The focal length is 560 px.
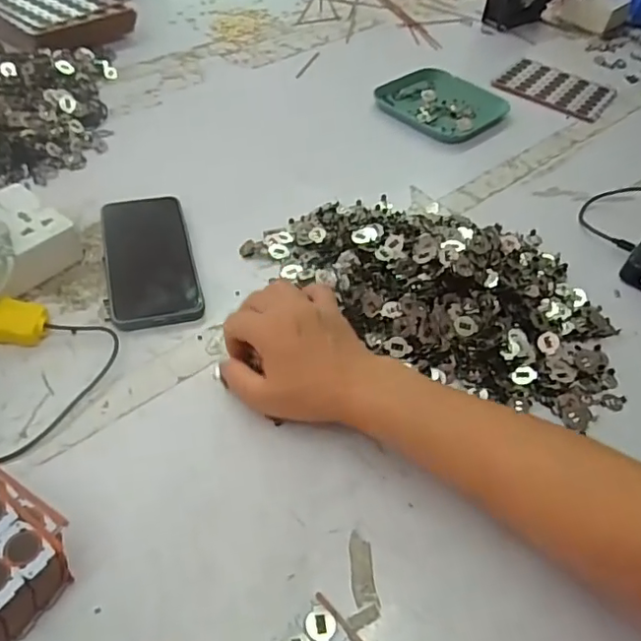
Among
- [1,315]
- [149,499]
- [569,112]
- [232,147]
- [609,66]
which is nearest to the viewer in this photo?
[149,499]

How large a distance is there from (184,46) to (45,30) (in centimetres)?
18.3

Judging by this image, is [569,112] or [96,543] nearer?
[96,543]

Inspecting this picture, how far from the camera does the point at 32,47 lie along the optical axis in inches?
27.85

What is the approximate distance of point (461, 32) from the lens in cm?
92.0

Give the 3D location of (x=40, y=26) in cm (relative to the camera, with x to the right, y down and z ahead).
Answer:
(-34.6, -36.4, 69.7)

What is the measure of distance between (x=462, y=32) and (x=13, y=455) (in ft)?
2.90

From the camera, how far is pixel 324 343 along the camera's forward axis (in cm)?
38.5

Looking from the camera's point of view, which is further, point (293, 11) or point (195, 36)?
point (293, 11)

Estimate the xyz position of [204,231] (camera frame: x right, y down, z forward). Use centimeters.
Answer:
(-11.2, -8.4, 53.9)

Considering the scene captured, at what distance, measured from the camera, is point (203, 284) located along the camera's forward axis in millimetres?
496

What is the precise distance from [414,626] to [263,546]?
10.1cm

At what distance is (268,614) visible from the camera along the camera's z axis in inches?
12.75

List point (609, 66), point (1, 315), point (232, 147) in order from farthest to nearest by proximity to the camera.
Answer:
point (609, 66), point (232, 147), point (1, 315)

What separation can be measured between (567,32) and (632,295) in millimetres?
635

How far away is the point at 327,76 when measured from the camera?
2.553 ft

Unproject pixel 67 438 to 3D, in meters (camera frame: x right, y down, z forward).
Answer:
(-0.178, 0.083, 0.390)

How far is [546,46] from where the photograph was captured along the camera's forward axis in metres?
0.91

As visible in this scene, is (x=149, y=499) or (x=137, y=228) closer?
(x=149, y=499)

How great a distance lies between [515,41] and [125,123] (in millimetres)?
627

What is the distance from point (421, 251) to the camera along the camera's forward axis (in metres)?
0.50

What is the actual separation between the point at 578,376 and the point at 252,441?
27.1 cm

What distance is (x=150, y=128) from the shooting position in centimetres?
66.4
